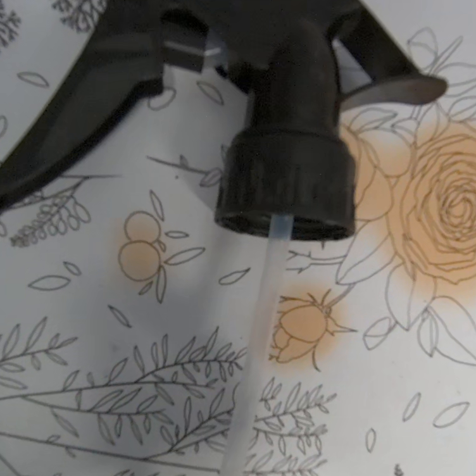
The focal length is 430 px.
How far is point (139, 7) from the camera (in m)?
0.09
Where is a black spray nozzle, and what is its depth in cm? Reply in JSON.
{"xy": [285, 173], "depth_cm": 8.2}
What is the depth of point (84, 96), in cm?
8.5
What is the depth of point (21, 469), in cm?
10.7
